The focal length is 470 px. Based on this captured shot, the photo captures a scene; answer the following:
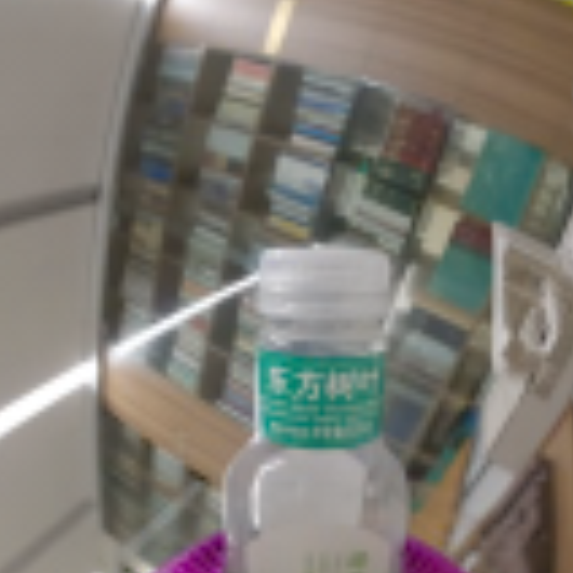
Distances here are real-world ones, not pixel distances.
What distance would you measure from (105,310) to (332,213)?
1.950 meters

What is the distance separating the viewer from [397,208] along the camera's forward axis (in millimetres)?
2281

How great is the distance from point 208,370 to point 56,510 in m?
2.551

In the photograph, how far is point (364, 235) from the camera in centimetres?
239.6

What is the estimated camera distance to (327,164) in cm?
239.8

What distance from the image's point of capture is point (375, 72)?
2140 millimetres

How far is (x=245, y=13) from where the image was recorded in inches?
92.55

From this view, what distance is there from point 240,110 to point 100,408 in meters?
2.731

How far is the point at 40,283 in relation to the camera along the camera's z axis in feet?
9.656

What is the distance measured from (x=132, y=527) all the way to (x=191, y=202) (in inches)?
135.18

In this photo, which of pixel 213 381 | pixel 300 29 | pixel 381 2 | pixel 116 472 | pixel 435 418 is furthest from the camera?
pixel 116 472

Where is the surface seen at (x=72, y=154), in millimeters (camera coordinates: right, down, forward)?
(-1368, -885, 2741)

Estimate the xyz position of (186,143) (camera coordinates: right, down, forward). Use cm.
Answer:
(-60.8, -88.1, 274.7)

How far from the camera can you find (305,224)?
253.8 cm

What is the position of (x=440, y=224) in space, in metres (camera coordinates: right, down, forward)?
(0.744, -0.318, 2.218)

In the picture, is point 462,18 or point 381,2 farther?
point 381,2

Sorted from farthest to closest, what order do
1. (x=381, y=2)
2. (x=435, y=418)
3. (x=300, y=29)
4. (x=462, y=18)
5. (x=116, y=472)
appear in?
(x=116, y=472) → (x=435, y=418) → (x=300, y=29) → (x=381, y=2) → (x=462, y=18)

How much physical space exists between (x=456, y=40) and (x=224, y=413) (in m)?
2.697

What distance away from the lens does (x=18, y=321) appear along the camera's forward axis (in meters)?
2.868

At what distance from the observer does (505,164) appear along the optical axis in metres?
1.988

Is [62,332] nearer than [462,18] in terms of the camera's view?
No

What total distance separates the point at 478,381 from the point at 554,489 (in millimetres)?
2020

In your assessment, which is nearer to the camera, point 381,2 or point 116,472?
point 381,2
